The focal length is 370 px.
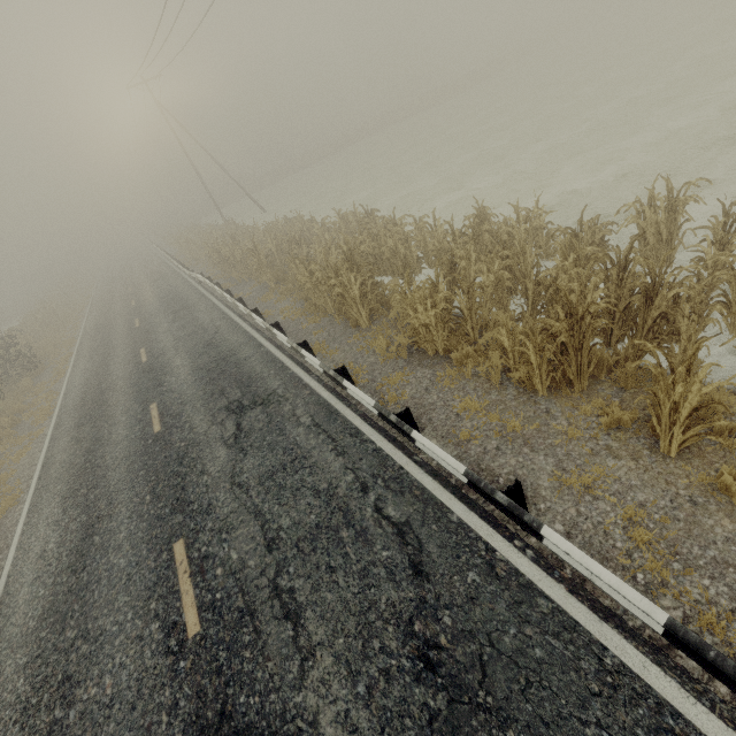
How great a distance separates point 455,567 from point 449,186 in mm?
19979

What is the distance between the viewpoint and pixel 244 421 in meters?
8.32

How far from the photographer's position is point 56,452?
1101cm

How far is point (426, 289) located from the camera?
25.4ft

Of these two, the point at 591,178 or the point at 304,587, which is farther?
the point at 591,178

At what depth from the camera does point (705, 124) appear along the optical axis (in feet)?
43.5

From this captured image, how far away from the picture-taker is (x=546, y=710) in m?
3.17

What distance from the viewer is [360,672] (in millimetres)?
3848

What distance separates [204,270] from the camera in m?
24.4

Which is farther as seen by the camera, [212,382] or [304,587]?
[212,382]

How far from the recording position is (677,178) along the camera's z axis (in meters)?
10.9

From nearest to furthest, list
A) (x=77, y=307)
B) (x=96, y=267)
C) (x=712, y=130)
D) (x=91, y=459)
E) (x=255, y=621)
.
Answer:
1. (x=255, y=621)
2. (x=91, y=459)
3. (x=712, y=130)
4. (x=77, y=307)
5. (x=96, y=267)

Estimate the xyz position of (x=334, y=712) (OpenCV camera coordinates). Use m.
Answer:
(-0.34, 3.43, 3.67)

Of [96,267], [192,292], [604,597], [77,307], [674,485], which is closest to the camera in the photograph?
[604,597]

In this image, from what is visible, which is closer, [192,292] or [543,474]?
[543,474]

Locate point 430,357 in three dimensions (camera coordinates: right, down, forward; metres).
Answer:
(1.35, -0.24, 7.95)

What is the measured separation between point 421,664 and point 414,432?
8.23 ft
